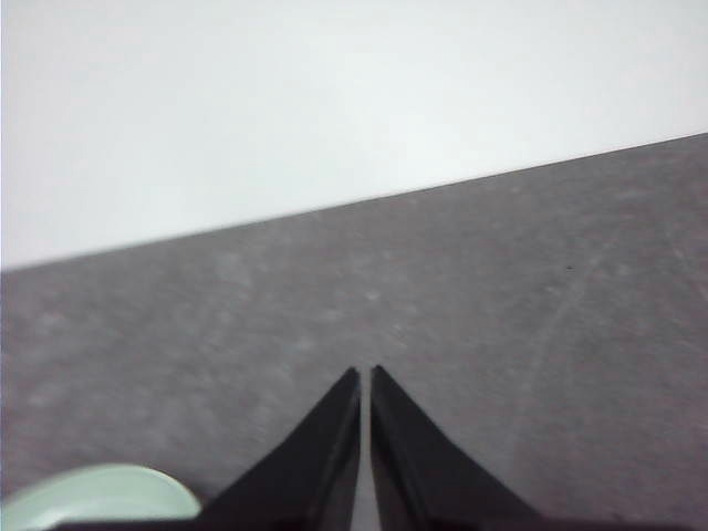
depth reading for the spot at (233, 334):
50 centimeters
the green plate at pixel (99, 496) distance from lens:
32 centimeters
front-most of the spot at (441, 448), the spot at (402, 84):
the spot at (441, 448)
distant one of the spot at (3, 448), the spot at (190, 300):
the spot at (190, 300)
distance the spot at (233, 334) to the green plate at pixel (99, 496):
19 centimeters
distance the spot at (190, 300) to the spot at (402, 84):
39 centimeters
